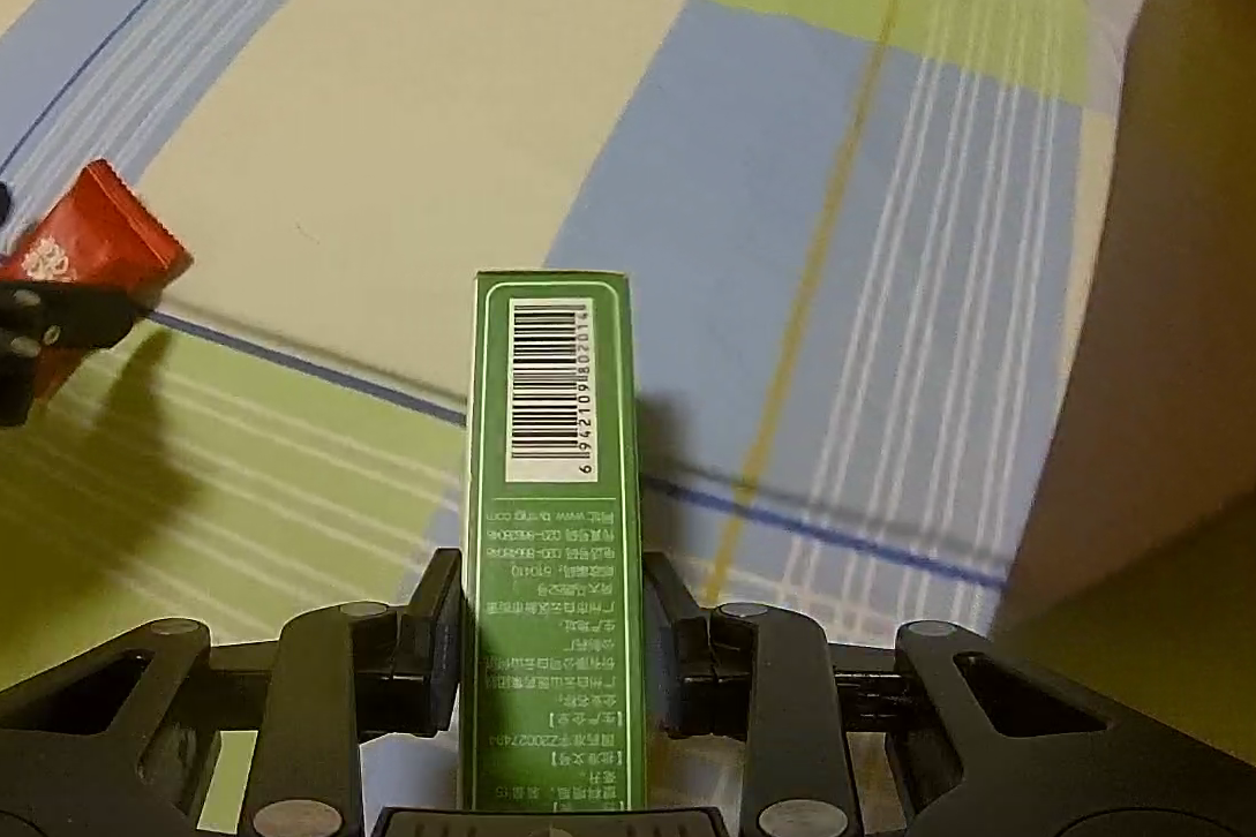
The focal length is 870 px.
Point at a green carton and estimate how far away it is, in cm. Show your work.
Pixel: (553, 492)
Opposite edges: (461, 541), (641, 541)
Apparent size = 641 - 461 = 180 px
True size ≈ 2.8 cm
Depth = focal length * true size / apparent size = 870 * 2.8 / 180 = 13.5 cm
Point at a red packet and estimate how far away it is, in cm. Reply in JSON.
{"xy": [114, 239], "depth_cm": 23.8}
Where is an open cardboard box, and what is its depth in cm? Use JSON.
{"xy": [1245, 262], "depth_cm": 11.0}
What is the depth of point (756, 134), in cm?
25.6
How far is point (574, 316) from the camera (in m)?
0.149
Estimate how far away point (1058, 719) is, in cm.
6.9
